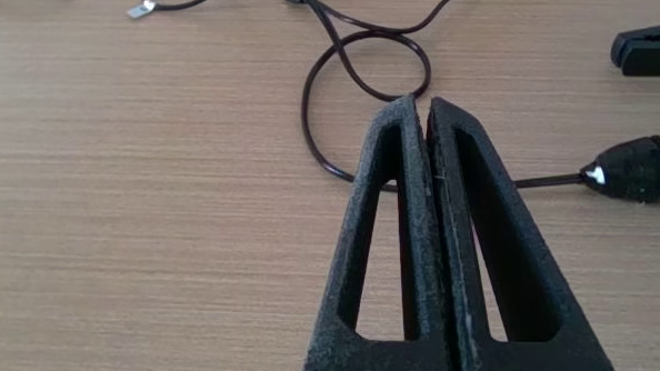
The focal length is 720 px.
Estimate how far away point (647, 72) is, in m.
0.410
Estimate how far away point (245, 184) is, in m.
0.362
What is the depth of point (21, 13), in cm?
46.5
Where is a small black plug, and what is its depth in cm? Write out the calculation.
Position in the image: (633, 172)
Edge pixels: (630, 141), (650, 201)
Apparent span = √((650 - 630)² + (201 - 141)²) = 63 px
Actual span ≈ 3.0 cm
Distance = focal length · actual span / apparent span = 720 · 3.0 / 63 = 34.3 cm
